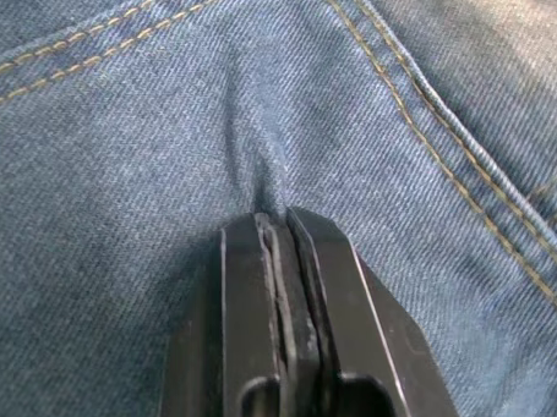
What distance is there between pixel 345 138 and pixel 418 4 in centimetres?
3.9

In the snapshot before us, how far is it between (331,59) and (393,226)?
0.133 feet

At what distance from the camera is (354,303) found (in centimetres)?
6.7

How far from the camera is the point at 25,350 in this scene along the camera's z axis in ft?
0.252

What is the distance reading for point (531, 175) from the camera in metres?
0.103

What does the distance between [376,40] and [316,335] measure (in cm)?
7.4

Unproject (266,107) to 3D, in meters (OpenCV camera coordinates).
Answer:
(-0.003, -0.022, 0.103)

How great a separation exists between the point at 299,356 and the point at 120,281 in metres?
0.038

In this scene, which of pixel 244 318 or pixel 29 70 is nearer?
pixel 244 318

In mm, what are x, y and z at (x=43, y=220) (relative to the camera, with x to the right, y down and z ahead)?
(-42, 2, 82)

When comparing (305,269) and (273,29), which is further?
(273,29)

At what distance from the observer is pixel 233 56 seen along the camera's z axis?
0.103 metres

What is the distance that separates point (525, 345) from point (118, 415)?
7.9 centimetres

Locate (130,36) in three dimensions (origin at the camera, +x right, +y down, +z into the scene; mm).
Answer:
(-31, -36, 96)

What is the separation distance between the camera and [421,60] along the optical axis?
10.6 centimetres

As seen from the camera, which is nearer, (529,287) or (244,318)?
(244,318)

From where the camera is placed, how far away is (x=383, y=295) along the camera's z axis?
6.9 cm

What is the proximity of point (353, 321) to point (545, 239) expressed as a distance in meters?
0.057

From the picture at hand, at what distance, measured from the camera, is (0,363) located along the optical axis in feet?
0.246

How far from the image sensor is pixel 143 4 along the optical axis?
98 millimetres

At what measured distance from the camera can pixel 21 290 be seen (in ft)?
0.258
